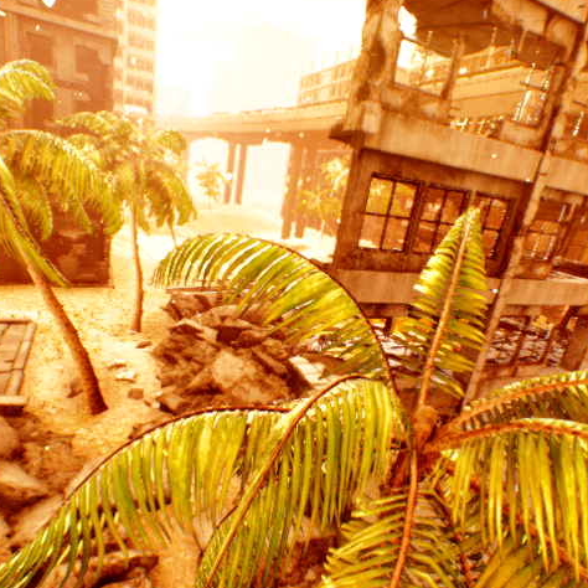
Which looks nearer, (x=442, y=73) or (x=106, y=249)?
(x=106, y=249)

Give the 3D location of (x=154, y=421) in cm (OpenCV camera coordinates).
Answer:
(-453, 413, 1253)

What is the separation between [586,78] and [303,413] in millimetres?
33516

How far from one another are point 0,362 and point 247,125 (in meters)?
67.1

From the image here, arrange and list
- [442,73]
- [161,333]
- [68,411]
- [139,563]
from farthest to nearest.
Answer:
[442,73] → [161,333] → [68,411] → [139,563]

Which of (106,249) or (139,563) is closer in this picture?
(139,563)

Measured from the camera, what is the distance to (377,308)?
352 inches

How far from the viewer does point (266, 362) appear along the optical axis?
622 inches

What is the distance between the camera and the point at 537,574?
3.88 m

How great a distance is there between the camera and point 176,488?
2.77 meters

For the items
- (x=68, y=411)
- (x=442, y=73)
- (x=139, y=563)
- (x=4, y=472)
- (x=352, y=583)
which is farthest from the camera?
(x=442, y=73)

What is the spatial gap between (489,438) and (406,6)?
994 centimetres

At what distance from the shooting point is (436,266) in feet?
13.3

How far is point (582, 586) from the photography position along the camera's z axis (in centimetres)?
298

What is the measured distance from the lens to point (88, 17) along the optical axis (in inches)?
906

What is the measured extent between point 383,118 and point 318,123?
52.7 metres

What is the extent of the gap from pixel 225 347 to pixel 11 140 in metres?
11.0

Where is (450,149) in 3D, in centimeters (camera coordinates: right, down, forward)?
(316, -291, 829)

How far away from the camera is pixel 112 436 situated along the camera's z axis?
1226cm

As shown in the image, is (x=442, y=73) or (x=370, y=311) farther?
(x=442, y=73)

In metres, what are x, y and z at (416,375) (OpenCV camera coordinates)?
(3.11, 2.10, 10.22)

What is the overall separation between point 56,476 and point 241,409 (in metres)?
9.95

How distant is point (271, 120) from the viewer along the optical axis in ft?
219
